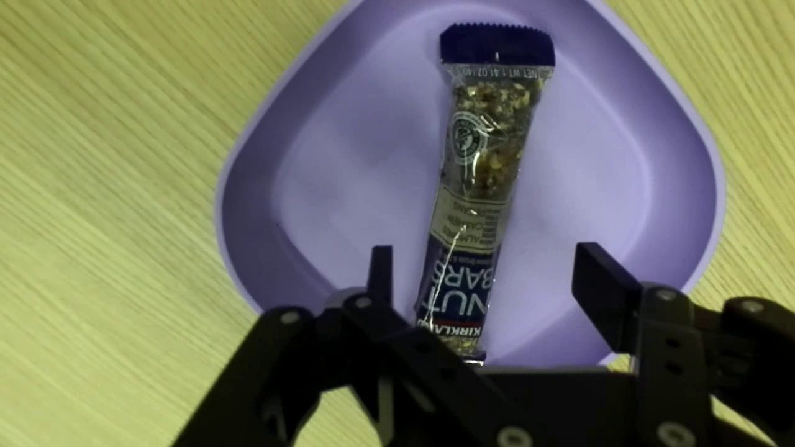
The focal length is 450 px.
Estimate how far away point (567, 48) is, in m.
0.189
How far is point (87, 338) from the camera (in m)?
0.241
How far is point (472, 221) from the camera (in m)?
0.190
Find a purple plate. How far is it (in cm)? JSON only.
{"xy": [330, 176], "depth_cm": 21.1}
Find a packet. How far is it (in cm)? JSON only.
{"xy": [498, 58], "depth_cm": 17.4}
